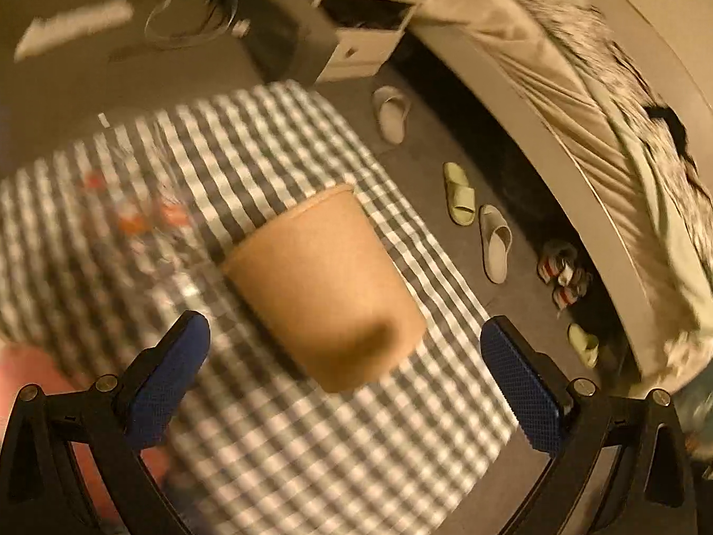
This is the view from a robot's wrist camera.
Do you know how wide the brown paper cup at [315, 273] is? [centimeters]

6.9 centimeters.

